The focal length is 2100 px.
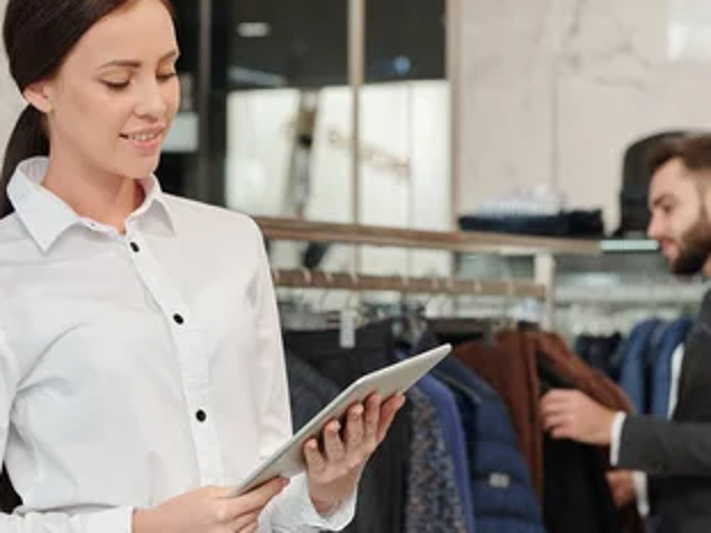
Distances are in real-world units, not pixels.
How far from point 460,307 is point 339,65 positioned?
1707 mm

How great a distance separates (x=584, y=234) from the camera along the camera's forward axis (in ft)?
20.8

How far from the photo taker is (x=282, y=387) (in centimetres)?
264

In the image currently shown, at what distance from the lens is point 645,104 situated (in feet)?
22.3

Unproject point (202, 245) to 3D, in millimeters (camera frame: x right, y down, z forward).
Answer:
(-187, -25, 2581)

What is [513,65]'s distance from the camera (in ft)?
23.0

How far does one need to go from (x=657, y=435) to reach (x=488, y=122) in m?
2.82

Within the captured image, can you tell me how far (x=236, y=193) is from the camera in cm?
678

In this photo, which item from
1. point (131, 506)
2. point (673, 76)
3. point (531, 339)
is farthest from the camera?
point (673, 76)

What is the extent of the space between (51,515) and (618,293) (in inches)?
169

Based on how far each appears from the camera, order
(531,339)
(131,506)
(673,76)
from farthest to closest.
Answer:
1. (673,76)
2. (531,339)
3. (131,506)

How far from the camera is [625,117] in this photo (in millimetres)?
6827

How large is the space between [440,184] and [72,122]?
4493mm

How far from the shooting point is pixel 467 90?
7.05 m

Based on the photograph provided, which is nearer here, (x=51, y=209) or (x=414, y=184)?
(x=51, y=209)

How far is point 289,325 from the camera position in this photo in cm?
402

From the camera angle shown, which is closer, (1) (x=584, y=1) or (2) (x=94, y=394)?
(2) (x=94, y=394)

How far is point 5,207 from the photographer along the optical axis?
2.67 metres

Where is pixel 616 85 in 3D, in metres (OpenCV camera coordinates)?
(0.85, -0.59, 6.86)

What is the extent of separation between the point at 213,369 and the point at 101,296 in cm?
16

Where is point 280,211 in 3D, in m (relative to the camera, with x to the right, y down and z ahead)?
(-0.24, -0.18, 6.79)

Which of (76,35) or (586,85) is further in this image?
(586,85)

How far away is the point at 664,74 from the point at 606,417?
2.63 m
